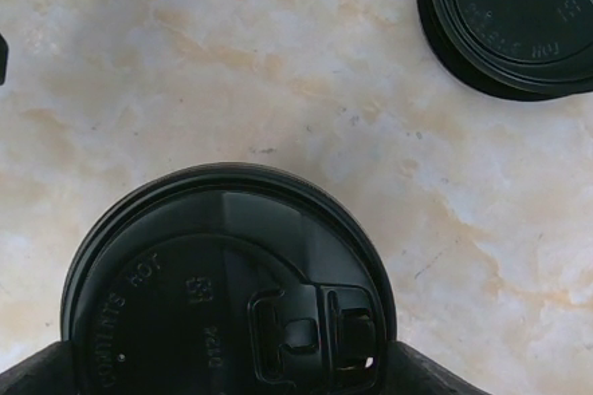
Distance from the end of the fingers to the black lid at pixel column 230, row 305, please. [millimeters]

14

